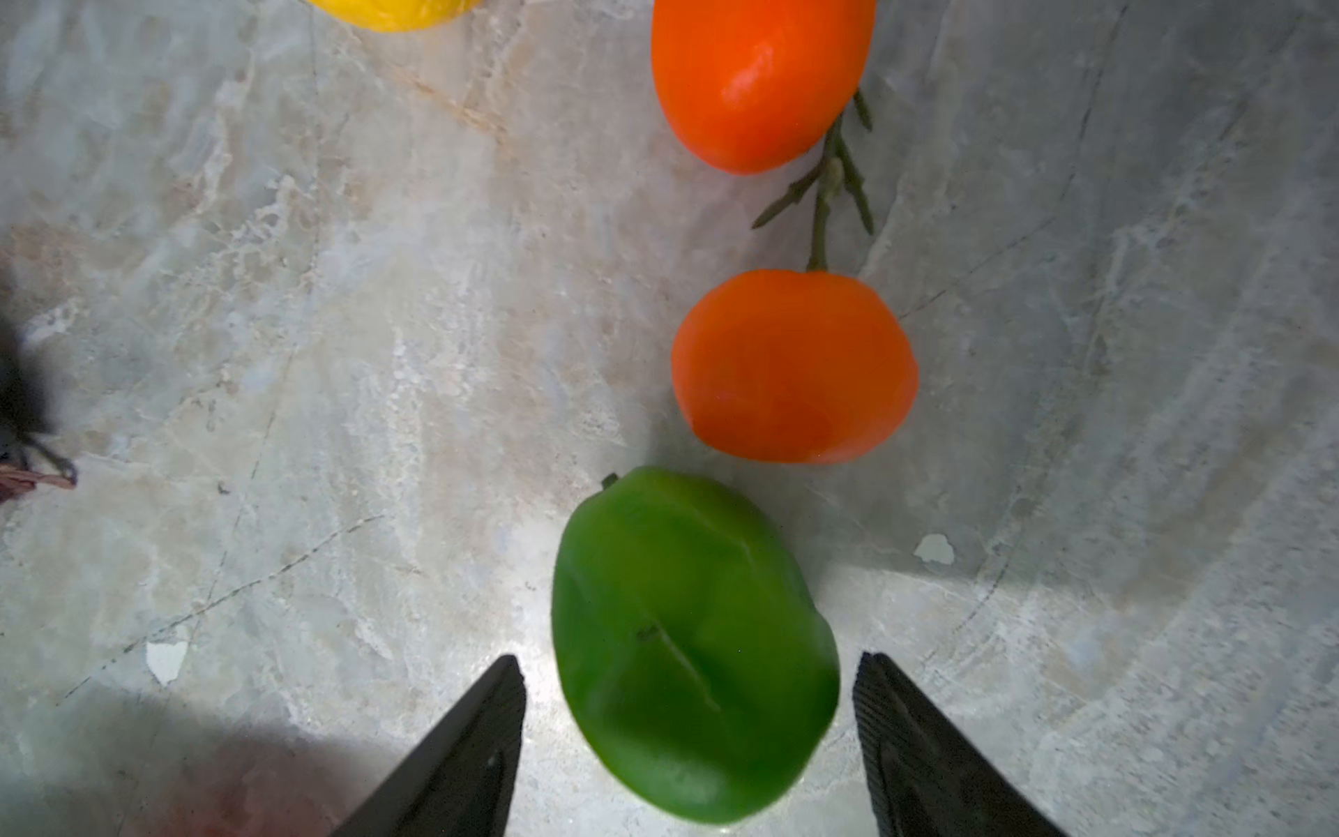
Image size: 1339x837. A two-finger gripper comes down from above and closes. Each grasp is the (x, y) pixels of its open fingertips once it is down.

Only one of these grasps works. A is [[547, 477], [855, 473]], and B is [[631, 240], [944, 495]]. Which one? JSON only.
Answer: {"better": "B", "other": "slips"}

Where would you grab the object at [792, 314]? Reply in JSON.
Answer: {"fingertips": [[784, 227], [785, 492]]}

